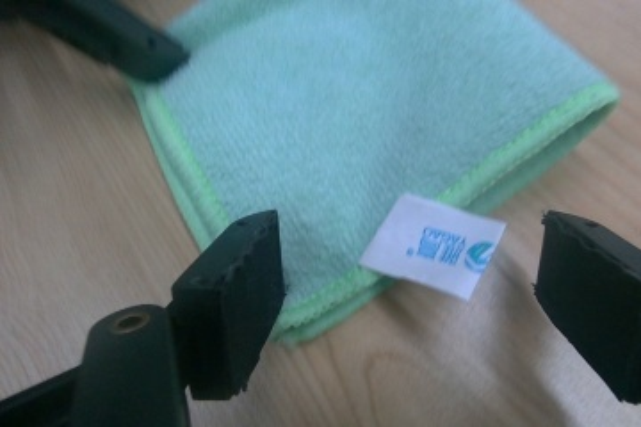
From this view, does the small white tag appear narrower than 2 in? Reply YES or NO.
YES.
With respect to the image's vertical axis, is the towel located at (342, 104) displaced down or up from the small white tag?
Up.
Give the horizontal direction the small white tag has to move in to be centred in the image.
Left.
